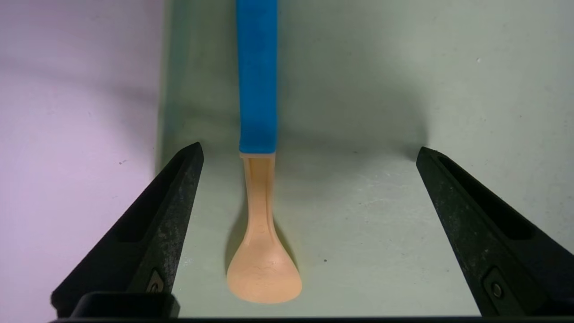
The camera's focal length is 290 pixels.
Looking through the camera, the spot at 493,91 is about twelve centimetres away.
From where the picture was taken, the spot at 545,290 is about six centimetres away.
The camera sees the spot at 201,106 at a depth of twelve centimetres.
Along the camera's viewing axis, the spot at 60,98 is thirteen centimetres out.
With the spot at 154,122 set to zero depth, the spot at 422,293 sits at four centimetres.
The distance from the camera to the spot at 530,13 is eleven centimetres.
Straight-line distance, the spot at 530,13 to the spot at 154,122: sixteen centimetres.
